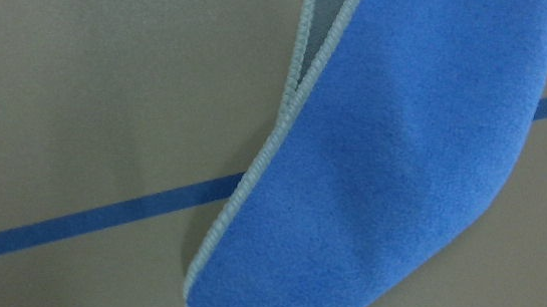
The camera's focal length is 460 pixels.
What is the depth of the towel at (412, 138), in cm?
21.0
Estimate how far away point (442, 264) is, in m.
0.23
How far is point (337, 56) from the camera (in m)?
0.22
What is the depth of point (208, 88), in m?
0.22
